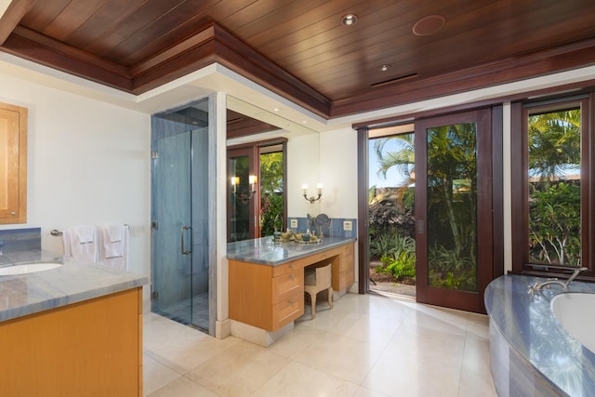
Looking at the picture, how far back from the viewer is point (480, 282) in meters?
3.08

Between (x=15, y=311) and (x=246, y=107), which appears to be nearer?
(x=15, y=311)

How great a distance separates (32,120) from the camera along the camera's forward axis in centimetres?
237

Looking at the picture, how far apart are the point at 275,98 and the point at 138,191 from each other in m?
1.84

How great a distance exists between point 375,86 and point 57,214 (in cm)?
342

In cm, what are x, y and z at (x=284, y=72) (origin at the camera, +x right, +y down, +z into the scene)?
(-12, -125, 277)

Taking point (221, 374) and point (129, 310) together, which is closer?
point (129, 310)

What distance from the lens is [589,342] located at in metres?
2.03

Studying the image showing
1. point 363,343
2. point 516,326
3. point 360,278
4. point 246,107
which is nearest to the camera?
point 516,326

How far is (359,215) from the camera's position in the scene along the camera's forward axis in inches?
152

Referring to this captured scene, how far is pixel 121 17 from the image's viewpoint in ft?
6.35

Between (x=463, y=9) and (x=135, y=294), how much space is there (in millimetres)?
2656

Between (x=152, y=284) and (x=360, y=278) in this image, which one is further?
(x=360, y=278)

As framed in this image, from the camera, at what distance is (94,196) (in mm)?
2762

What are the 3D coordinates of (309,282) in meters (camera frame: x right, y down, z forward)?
(0.13, 0.92, 3.08)

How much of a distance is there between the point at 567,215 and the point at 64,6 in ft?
14.6

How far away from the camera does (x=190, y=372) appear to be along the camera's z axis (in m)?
2.06

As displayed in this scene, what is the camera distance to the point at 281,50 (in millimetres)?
2400

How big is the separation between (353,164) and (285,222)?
49.3 inches

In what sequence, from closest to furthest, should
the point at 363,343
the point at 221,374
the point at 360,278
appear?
the point at 221,374, the point at 363,343, the point at 360,278

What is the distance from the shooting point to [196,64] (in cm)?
227

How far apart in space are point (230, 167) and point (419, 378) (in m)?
2.40

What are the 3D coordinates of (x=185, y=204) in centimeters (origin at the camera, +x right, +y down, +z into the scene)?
(-121, 6, 304)
